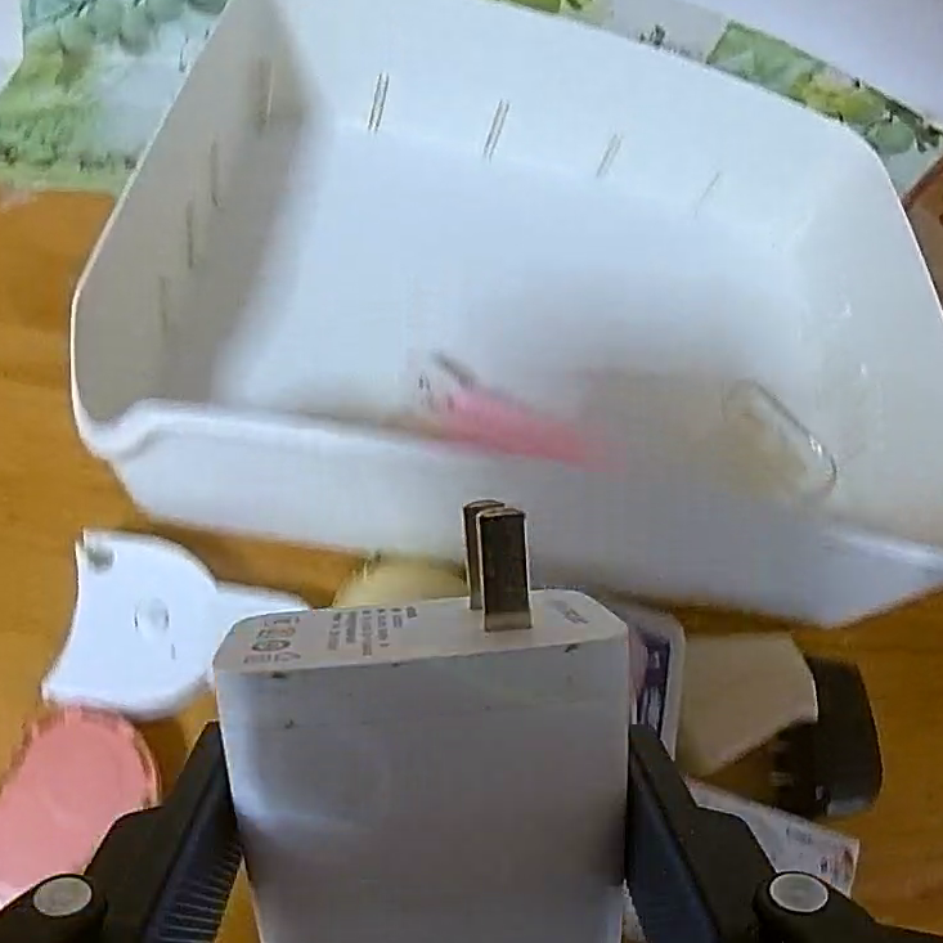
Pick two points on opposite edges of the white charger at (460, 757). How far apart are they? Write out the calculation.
Real span ≈ 5.1 cm
Endpoints: (231, 787), (628, 736)
Span in the image = √((628 − 231)² + (787 − 736)²) = 400 px
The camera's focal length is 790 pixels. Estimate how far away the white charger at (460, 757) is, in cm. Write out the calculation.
Distance = focal length × real span ÷ span in the image = 790 × 5.1 ÷ 400 = 10.1 cm
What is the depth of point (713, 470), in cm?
31.5
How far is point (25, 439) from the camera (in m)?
0.26
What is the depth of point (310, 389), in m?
0.29
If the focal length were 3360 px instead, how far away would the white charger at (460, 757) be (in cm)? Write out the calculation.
Distance = focal length × real span ÷ span in the image = 3360 × 5.1 ÷ 400 = 42.8 cm
